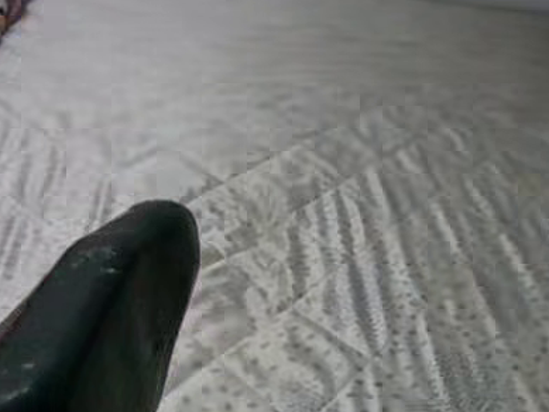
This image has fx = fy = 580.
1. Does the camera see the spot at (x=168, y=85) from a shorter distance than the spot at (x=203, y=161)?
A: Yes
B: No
B
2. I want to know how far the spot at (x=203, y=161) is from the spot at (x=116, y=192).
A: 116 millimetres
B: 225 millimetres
A
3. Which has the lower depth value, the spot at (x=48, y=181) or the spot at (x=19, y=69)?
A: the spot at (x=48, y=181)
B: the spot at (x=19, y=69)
A
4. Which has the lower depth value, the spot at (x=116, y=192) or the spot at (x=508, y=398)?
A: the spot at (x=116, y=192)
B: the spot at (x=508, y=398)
B
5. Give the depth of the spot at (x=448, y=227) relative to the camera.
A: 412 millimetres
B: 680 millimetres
B
